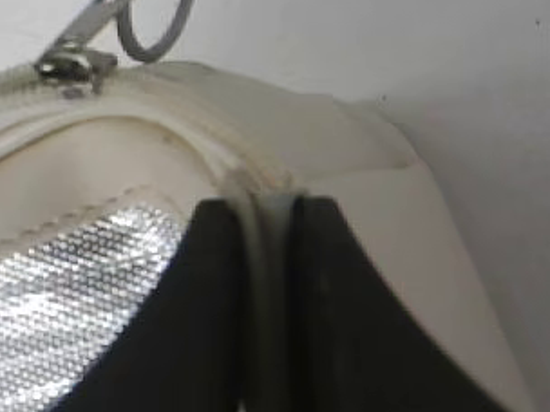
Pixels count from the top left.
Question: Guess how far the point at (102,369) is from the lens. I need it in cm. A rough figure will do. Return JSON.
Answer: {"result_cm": 8}

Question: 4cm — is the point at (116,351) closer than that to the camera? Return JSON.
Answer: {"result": false}

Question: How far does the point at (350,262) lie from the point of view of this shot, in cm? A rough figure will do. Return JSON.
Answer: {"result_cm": 10}

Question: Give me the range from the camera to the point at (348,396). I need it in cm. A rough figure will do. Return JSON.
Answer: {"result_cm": 8}

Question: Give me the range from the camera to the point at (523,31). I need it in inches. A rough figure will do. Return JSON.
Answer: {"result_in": 9}

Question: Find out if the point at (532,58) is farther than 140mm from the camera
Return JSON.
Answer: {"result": true}

